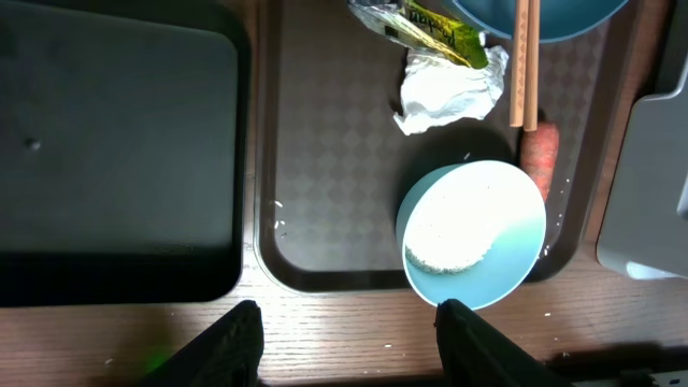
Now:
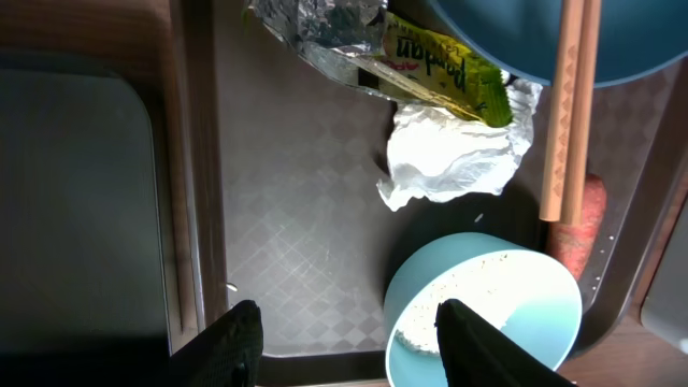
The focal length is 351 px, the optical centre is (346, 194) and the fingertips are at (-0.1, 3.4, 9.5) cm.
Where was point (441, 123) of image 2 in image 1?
[439, 68]
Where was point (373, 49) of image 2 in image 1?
[398, 8]
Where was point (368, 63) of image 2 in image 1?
[394, 17]
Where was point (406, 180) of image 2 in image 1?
[415, 111]
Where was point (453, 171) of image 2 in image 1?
[448, 106]
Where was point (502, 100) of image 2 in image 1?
[481, 53]
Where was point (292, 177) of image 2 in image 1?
[330, 114]
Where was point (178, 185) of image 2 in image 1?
[249, 120]
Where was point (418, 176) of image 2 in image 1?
[423, 111]
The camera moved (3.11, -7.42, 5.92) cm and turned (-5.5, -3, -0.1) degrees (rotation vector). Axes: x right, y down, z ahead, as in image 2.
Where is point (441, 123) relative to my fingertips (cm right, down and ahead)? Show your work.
In image 1: (439, 68)
Lens distortion: small
Corrected for the turn = (439, 68) rotated by (5.5, 3, 0.1) degrees = (464, 26)
Parallax in y = 26 − 123 = -97 px
Pixels from centre = 26 − 194 = -168 px
Depth = (focal length × move down − pixels from centre × move ahead) ÷ parallax = (351 × (-7.42) − (-168) × 5.92) ÷ (-97) = (-2604.42 − (-994.56)) ÷ (-97) = -1609.86 ÷ (-97) = 16.6 cm
Right of the camera = (x − centre x) × depth ÷ focal length = (441 − 346) × 16.6 ÷ 351 = 4.5 cm
Down from the camera = (y − centre y) × depth ÷ focal length = (123 − 194) × 16.6 ÷ 351 = -3.4 cm
From the fingertips = (right, down, depth) − fingertips = (4.5, -3.4, 16.6) − (-0.1, 3.4, 9.5) = (4.6, -6.8, 7.1) cm
Between the fingers? no
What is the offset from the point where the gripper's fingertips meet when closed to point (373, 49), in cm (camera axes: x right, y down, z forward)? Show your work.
In image 1: (398, 8)
Lens distortion: small
Corrected for the turn = (398, 8) rotated by (5.5, 3, 0.1) degrees = (421, -40)
Parallax in y = -40 − 49 = -89 px
Pixels from centre = -40 − 194 = -234 px
Depth = (focal length × move down − pixels from centre × move ahead) ÷ parallax = (351 × (-7.42) − (-234) × 5.92) ÷ (-89) = (-2604.42 − (-1385.28)) ÷ (-89) = -1219.14 ÷ (-89) = 13.7 cm
Right of the camera = (x − centre x) × depth ÷ focal length = (373 − 346) × 13.7 ÷ 351 = 1.1 cm
Down from the camera = (y − centre y) × depth ÷ focal length = (49 − 194) × 13.7 ÷ 351 = -5.7 cm
From the fingertips = (right, down, depth) − fingertips = (1.1, -5.7, 13.7) − (-0.1, 3.4, 9.5) = (1.2, -9.1, 4.2) cm
Between the fingers? no
